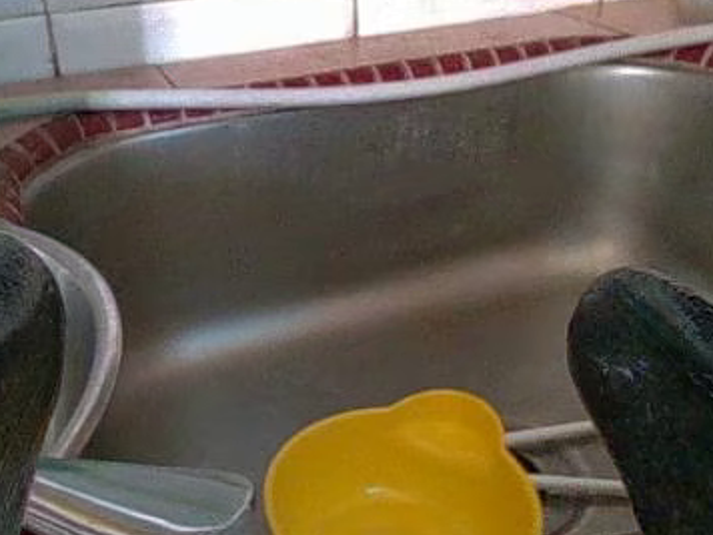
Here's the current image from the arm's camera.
How far from the camera would you say pixel (263,175) is?
[1] 24.9 centimetres
[2] 43.4 centimetres
[2]
How far from the camera would you say pixel (299,501) is?
[1] 10.2 centimetres
[2] 18.2 centimetres
[3] 5.7 centimetres
[4] 32.4 centimetres
[4]
How far from the camera would you say pixel (1,337) is?
[1] 15.1 centimetres
[2] 7.7 centimetres
[3] 58.2 centimetres
[4] 29.6 centimetres
[2]
How far from the camera would you say pixel (317,515) is?
[1] 32.3 centimetres
[2] 68.2 centimetres
[1]
